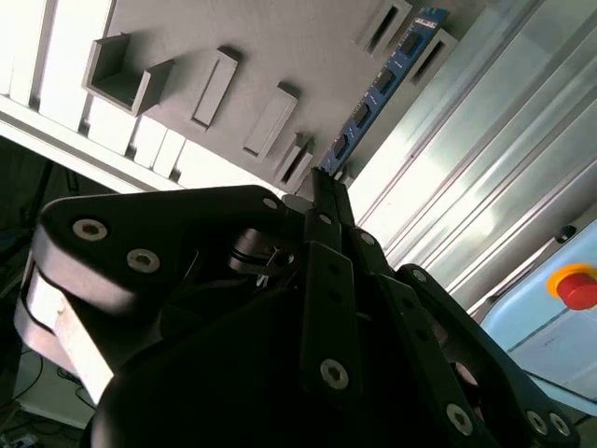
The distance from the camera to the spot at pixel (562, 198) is three hundred three millimetres.
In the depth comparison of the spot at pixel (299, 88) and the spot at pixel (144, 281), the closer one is the spot at pixel (144, 281).
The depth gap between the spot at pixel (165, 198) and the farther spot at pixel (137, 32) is one hundred fifty-nine millimetres.
